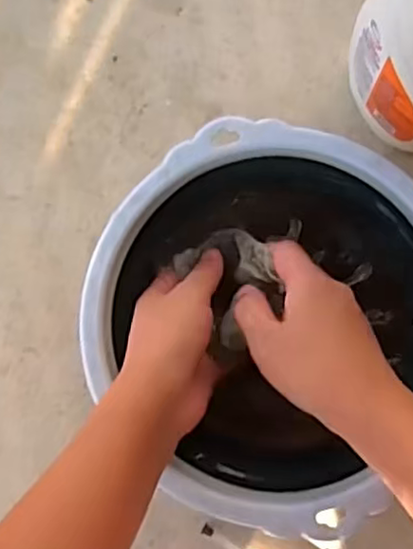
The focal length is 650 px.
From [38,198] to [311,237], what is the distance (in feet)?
0.705

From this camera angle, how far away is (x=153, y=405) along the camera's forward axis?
1.126ft

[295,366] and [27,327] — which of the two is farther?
[27,327]

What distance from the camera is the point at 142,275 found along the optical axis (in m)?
0.434

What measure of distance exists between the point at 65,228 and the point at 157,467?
22.0cm

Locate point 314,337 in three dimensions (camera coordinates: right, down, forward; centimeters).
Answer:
(5.7, 3.3, 34.4)

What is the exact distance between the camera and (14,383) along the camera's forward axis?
50.0cm

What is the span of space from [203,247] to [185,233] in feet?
0.051

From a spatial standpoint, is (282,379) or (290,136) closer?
(282,379)

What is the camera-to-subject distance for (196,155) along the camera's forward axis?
15.82 inches

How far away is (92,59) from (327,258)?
243 mm

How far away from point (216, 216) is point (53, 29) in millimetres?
214

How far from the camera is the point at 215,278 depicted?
16.20 inches

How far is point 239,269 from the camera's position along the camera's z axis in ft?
1.357

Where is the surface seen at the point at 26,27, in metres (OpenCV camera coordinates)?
(-0.144, -0.196, 0.513)

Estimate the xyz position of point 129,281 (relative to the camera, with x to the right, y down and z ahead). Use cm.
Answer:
(-5.0, 0.4, 43.1)

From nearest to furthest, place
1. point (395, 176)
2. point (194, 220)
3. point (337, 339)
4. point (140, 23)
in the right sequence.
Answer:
point (337, 339) → point (395, 176) → point (194, 220) → point (140, 23)

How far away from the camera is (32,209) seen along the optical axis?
1.661 ft

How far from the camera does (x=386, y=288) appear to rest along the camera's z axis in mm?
424

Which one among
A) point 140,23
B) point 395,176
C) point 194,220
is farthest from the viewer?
point 140,23

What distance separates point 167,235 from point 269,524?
0.187 m

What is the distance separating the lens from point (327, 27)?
483 mm

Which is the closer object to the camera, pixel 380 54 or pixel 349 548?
pixel 380 54
